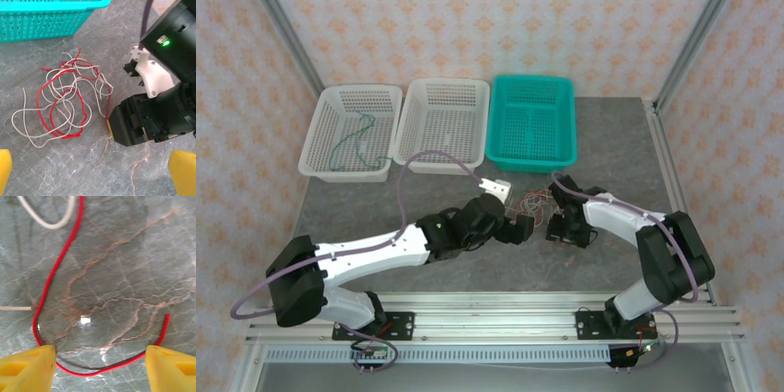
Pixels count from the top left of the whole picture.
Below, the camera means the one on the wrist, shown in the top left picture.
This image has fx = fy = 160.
nearer the camera? the spot at (x=65, y=23) or the spot at (x=7, y=136) Pretty sure it's the spot at (x=7, y=136).
is the teal basket at (x=20, y=20) more distant from the lens than the spot at (x=143, y=87) no
depth of the spot at (x=175, y=75)
Round it. Roughly 6 in from the viewpoint.
How far would I have to move to get from the spot at (x=175, y=75) to the teal basket at (x=20, y=20) in a straight line? Round it. ~9 in
Which is farther out, the spot at (x=140, y=107) or the spot at (x=36, y=36)? The spot at (x=36, y=36) is the more distant one.
What is the distance between the camera and the spot at (x=58, y=22)? Round it. The depth is 11 in.
